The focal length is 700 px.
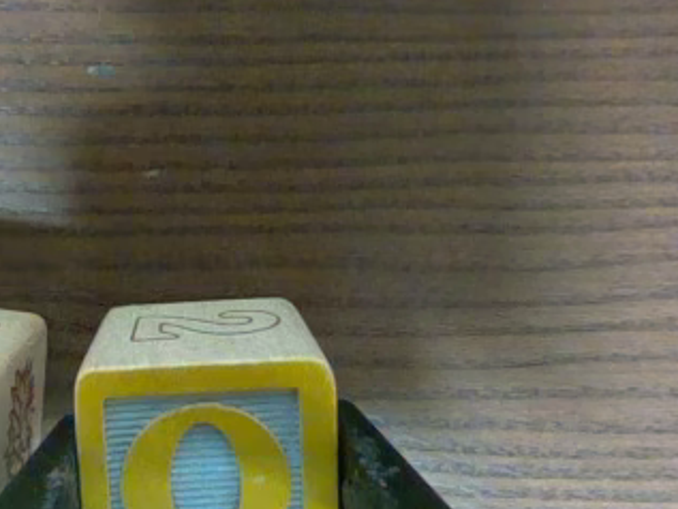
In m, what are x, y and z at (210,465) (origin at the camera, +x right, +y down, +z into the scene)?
(-0.015, 0.024, 0.079)

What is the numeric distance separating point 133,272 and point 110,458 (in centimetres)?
3.5

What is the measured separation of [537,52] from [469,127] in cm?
1.5

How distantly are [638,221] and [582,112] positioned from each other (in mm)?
19

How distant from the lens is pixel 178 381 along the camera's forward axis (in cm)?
7.8

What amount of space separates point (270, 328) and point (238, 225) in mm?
20

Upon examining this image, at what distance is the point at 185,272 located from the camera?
0.106 m

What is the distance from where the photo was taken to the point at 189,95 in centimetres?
10.2

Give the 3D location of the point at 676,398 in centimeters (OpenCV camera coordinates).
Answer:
(5.2, 2.3, 12.4)

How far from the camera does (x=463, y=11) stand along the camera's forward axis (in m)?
0.108

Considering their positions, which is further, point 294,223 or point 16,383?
point 294,223

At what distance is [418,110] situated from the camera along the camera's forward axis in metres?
0.109

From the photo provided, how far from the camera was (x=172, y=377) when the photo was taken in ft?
0.255

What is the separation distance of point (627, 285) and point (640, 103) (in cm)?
2.8

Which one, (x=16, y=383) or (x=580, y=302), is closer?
(x=16, y=383)

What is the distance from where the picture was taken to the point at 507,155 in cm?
11.3

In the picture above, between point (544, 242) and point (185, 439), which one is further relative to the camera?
point (544, 242)

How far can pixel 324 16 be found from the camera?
104 millimetres

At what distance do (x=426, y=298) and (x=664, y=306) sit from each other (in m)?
0.037

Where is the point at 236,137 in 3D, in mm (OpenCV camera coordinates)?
(-16, -18, 104)

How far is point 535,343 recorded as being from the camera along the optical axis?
0.387 feet
